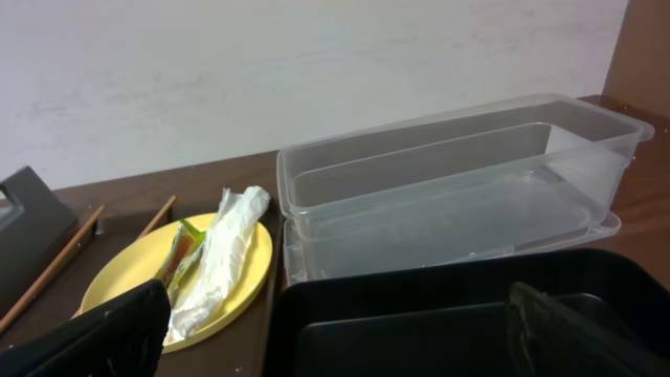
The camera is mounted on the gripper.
Query: By how much should the gripper move forward to bring its tips level with the black tray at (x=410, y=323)?
1: 12.6 cm
2: 7.2 cm
Result: 1
Query: How far do I shift left or right to line up with the black tray?
1: left 6.1 cm
2: right 6.1 cm
Result: 2
Query: In camera terms, does the TCP go up or down to point at the black tray?
1: down
2: up
Result: 1
Query: Is the yellow plate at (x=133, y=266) inside 20 cm of the manipulator's finger tips?
1: Yes
2: No
Result: 2
